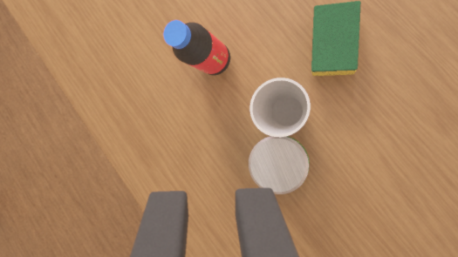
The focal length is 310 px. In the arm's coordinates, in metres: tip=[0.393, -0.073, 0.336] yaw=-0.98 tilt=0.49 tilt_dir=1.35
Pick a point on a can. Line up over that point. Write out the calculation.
Can: pixel (279, 164)
Where the gripper would land: (300, 142)
Gap right in the picture ≈ -0.027 m
Gap up in the picture ≈ -0.029 m
Picture right, in the arm's axes = (cos(yaw), sin(yaw)) = (cos(-0.98), sin(-0.98)) = (0.557, -0.830)
Picture up, in the arm's axes = (-sin(yaw), cos(yaw)) = (0.830, 0.557)
Move = gap right × picture right + gap up × picture up = -0.027 × (0.557, -0.830) + (-0.029) × (0.830, 0.557) = (-0.039, 0.006) m
New position = tip + move = (0.393, -0.073) + (-0.039, 0.006) = (0.354, -0.067) m
Length of the move = √((-0.039)² + 0.006²) = 0.039 m
Lined up to begin with (within 0.02 m)? 0.039 ≥ 0.02, so no
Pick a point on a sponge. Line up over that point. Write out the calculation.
Sponge: pixel (336, 38)
Where the gripper would land: (300, 142)
Gap right in the picture ≈ 0.051 m
Gap up in the picture ≈ 0.135 m
Picture right, in the arm's axes = (cos(yaw), sin(yaw)) = (cos(-0.98), sin(-0.98)) = (0.557, -0.830)
Picture up, in the arm's axes = (-sin(yaw), cos(yaw)) = (0.830, 0.557)
Move = gap right × picture right + gap up × picture up = 0.051 × (0.557, -0.830) + 0.135 × (0.830, 0.557) = (0.140, 0.033) m
New position = tip + move = (0.393, -0.073) + (0.140, 0.033) = (0.533, -0.040) m
Length of the move = √(0.140² + 0.033²) = 0.144 m
Lined up to begin with (within 0.02 m)? 0.144 ≥ 0.02, so no
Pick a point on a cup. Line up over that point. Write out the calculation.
Cup: pixel (280, 107)
Where the gripper would land: (300, 142)
Gap right in the picture ≈ -0.027 m
Gap up in the picture ≈ 0.053 m
Picture right, in the arm's axes = (cos(yaw), sin(yaw)) = (cos(-0.98), sin(-0.98)) = (0.557, -0.830)
Picture up, in the arm's axes = (-sin(yaw), cos(yaw)) = (0.830, 0.557)
Move = gap right × picture right + gap up × picture up = -0.027 × (0.557, -0.830) + 0.053 × (0.830, 0.557) = (0.029, 0.052) m
New position = tip + move = (0.393, -0.073) + (0.029, 0.052) = (0.422, -0.021) m
Length of the move = √(0.029² + 0.052²) = 0.060 m
Lined up to begin with (within 0.02 m)? 0.060 ≥ 0.02, so no
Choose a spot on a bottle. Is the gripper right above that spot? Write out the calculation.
Bottle: pixel (197, 47)
Where the gripper would land: (300, 142)
Gap right in the picture ≈ -0.114 m
Gap up in the picture ≈ 0.127 m
Picture right, in the arm's axes = (cos(yaw), sin(yaw)) = (cos(-0.98), sin(-0.98)) = (0.557, -0.830)
Picture up, in the arm's axes = (-sin(yaw), cos(yaw)) = (0.830, 0.557)
Move = gap right × picture right + gap up × picture up = -0.114 × (0.557, -0.830) + 0.127 × (0.830, 0.557) = (0.042, 0.165) m
New position = tip + move = (0.393, -0.073) + (0.042, 0.165) = (0.435, 0.092) m
Length of the move = √(0.042² + 0.165²) = 0.170 m
Lined up (within 0.02 m)? 0.170 ≥ 0.02, so no
